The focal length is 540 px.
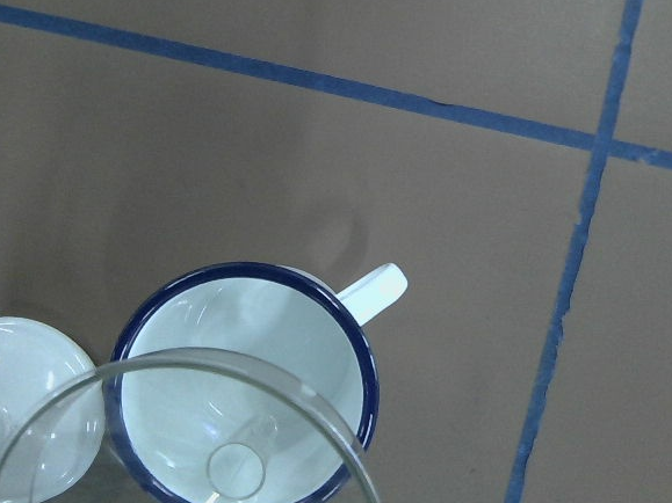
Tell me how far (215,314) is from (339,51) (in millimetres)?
168

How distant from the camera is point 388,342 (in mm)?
311

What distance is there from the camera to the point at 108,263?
1.024 feet

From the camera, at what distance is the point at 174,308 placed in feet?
0.714

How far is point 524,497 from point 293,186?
0.743 feet

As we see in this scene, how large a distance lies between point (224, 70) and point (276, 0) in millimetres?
48

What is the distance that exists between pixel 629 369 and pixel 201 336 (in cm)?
24.4

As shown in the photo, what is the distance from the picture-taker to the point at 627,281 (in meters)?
0.308

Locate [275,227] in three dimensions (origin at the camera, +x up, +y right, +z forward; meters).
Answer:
(0.014, -0.035, 0.310)

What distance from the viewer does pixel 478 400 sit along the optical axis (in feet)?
1.023

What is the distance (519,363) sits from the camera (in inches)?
12.23

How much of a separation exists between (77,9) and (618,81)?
30.8 cm

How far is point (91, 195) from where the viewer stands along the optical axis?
310 millimetres

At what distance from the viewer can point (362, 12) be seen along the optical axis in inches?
11.94

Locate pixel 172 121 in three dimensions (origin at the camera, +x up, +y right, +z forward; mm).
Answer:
(74, -93, 308)

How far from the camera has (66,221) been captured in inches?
12.26

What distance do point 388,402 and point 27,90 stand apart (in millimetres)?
273

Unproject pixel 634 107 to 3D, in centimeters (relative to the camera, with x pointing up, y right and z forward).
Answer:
(8.2, 16.9, 30.4)
